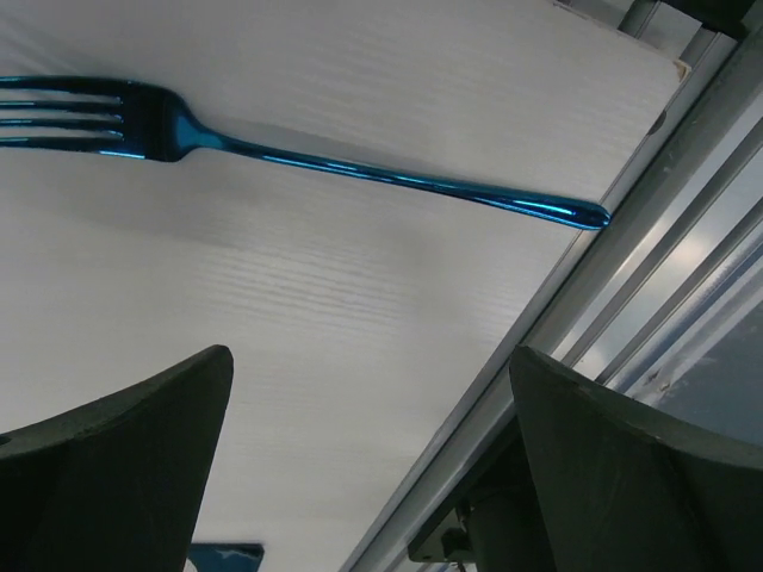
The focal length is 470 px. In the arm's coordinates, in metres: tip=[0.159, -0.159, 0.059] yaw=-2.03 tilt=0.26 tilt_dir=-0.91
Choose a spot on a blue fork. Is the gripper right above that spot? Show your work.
Blue fork: at (358, 173)
Where the gripper would land: (356, 259)
Offset right in the picture ≈ 0.001 m
Offset up in the picture ≈ 0.039 m
Picture right, in the arm's axes = (cos(yaw), sin(yaw)) = (cos(-2.03), sin(-2.03)) = (-0.443, -0.896)
Picture up, in the arm's axes = (-sin(yaw), cos(yaw)) = (0.896, -0.443)
Move = offset right * picture right + offset up * picture up = 0.001 * (-0.443, -0.896) + 0.039 * (0.896, -0.443) = (0.035, -0.018) m
Goal = tip + move = (0.159, -0.159) + (0.035, -0.018) = (0.194, -0.177) m
Length of the move = sqrt(0.035^2 + (-0.018)^2) = 0.039 m
Lined up (within 0.02 m)? 0.039 >= 0.02, so no
